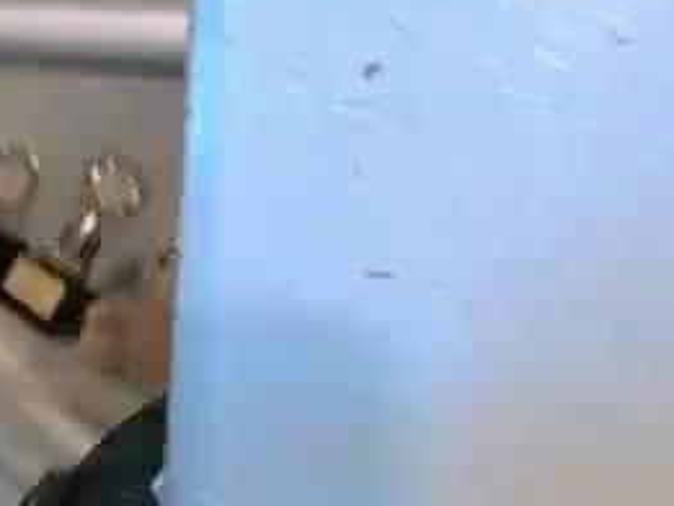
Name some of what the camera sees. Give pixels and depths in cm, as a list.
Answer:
- table [504, 287]: 7.7 cm

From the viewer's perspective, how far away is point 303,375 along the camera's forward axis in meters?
0.077

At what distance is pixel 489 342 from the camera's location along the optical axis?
0.077 metres

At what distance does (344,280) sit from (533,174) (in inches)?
0.64

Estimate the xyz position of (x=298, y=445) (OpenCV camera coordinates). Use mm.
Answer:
(-3, 15, 76)

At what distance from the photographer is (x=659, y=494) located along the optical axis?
75 millimetres

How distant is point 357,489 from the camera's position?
7.6 cm

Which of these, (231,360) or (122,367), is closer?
(231,360)

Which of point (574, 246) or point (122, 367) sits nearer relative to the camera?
point (574, 246)

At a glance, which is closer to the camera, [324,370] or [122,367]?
[324,370]

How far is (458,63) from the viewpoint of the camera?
7.9 centimetres

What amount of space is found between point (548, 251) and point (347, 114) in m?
0.018

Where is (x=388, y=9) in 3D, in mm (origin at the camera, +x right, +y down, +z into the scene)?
(4, -18, 79)

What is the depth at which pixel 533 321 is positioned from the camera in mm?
77

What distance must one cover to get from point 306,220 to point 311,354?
0.033ft

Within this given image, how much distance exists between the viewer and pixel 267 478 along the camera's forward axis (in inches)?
3.00

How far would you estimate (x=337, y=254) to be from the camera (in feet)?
0.255
